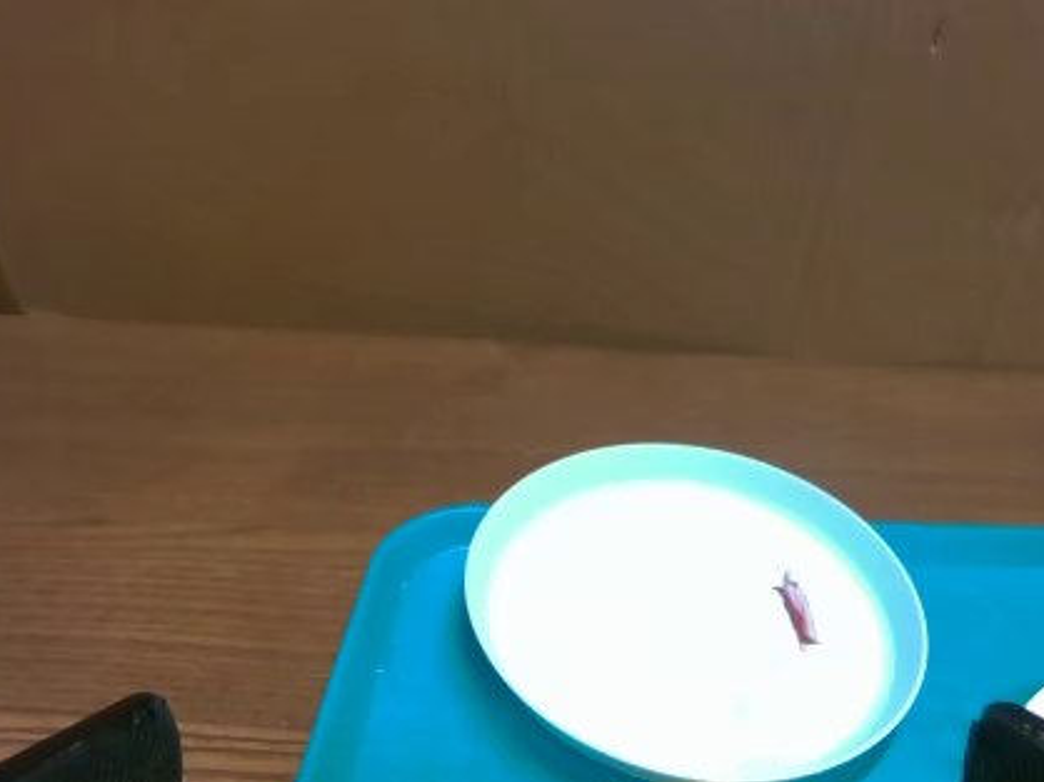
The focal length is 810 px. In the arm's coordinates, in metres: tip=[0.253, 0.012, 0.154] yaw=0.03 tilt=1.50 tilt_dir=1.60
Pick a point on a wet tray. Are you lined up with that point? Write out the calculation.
Wet tray: pixel (438, 775)
Where the gripper would land, going straight down: below the picture
Error right in the picture ≈ -0.035 m
Error up in the picture ≈ 0.120 m
Picture right, in the arm's axes = (cos(yaw), sin(yaw)) = (cos(0.03), sin(0.03)) = (1.000, 0.030)
Picture up, in the arm's axes = (-sin(yaw), cos(yaw)) = (-0.030, 1.000)
Move = error right * picture right + error up * picture up = -0.035 * (1.000, 0.030) + 0.120 * (-0.030, 1.000) = (-0.039, 0.119) m
New position = tip + move = (0.253, 0.012) + (-0.039, 0.119) = (0.214, 0.131) m
Distance to move = sqrt((-0.039)^2 + 0.119^2) = 0.125 m
Lined up (within 0.02 m)? 0.125 >= 0.02, so no
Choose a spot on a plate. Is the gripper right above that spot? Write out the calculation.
Plate: pixel (695, 600)
Where the gripper would land, going straight down: below the picture
Error right in the picture ≈ 0.063 m
Error up in the picture ≈ 0.208 m
Picture right, in the arm's axes = (cos(yaw), sin(yaw)) = (cos(0.03), sin(0.03)) = (1.000, 0.030)
Picture up, in the arm's axes = (-sin(yaw), cos(yaw)) = (-0.030, 1.000)
Move = error right * picture right + error up * picture up = 0.063 * (1.000, 0.030) + 0.208 * (-0.030, 1.000) = (0.057, 0.210) m
New position = tip + move = (0.253, 0.012) + (0.057, 0.210) = (0.310, 0.222) m
Distance to move = sqrt(0.057^2 + 0.210^2) = 0.218 m
Lined up (within 0.02 m)? 0.218 >= 0.02, so no
